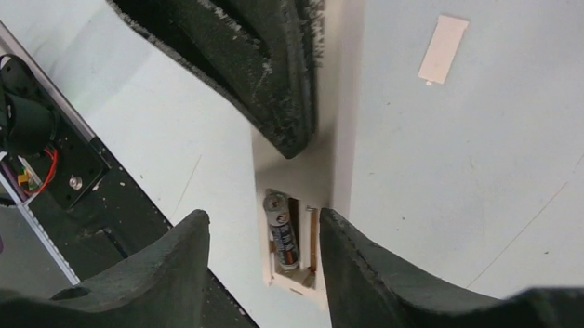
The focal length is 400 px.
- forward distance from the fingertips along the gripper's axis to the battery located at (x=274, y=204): 0.9 centimetres
